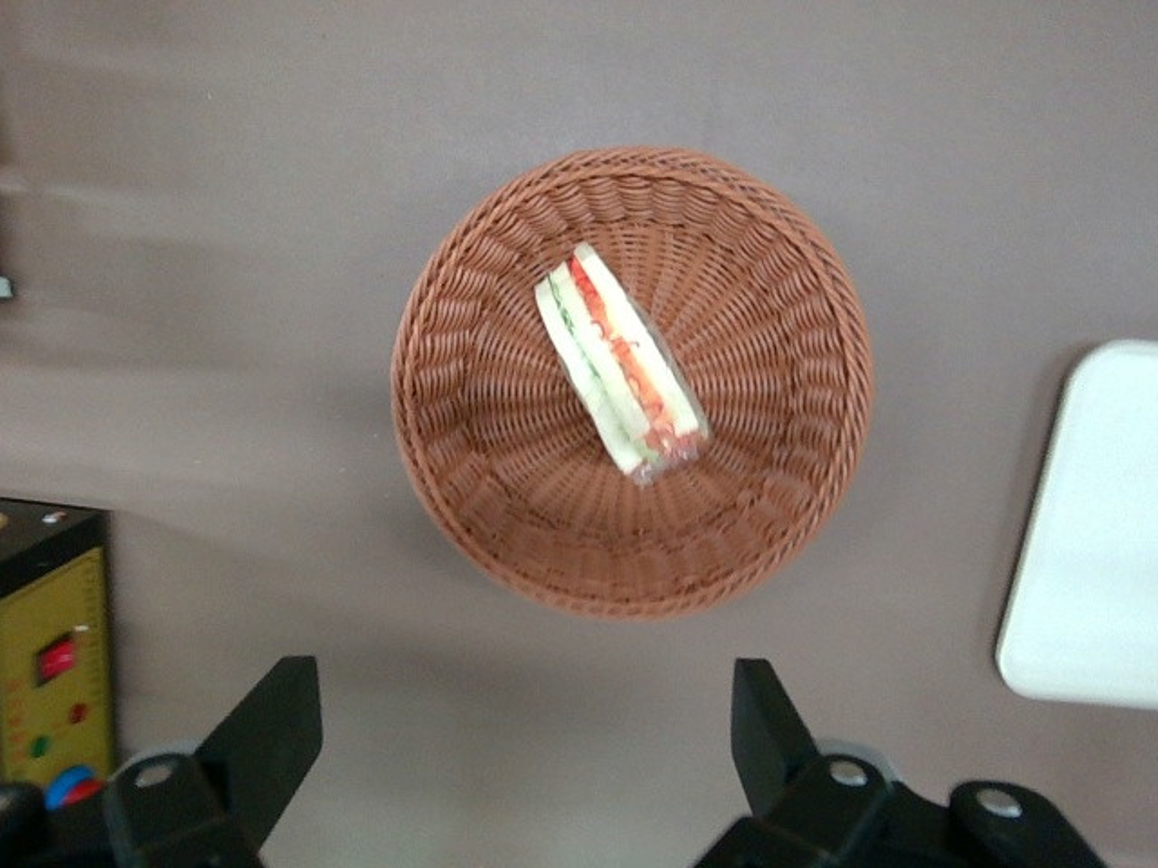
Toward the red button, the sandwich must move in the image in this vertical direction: down.
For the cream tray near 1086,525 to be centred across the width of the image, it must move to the left.
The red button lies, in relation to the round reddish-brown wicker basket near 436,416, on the left side of it in the image.
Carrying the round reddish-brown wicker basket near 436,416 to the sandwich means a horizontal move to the right in the frame.
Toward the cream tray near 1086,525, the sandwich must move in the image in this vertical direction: down.
